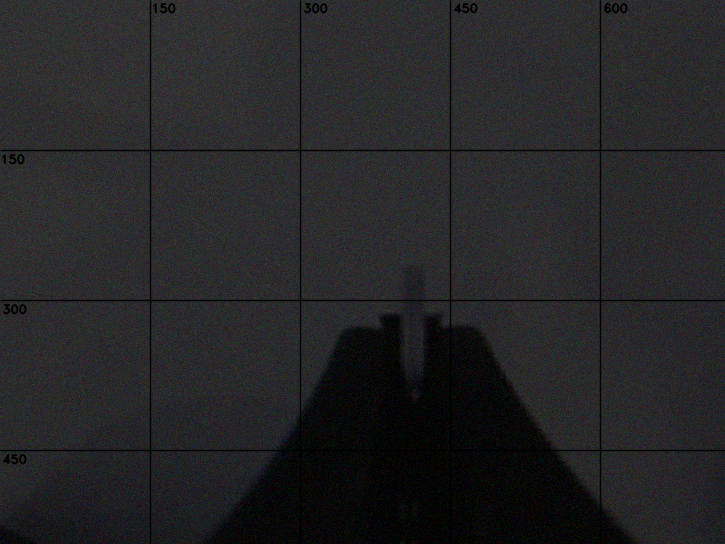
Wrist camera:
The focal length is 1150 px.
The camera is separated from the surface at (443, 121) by 265 mm.
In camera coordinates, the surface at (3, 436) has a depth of 252 mm.
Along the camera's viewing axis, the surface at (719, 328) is 246 mm out.
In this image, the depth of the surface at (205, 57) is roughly 275 mm.
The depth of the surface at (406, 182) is 262 mm.
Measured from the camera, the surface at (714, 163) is 257 mm away.
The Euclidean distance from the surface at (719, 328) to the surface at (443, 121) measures 77 mm.
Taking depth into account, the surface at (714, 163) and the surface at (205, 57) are 121 mm apart.
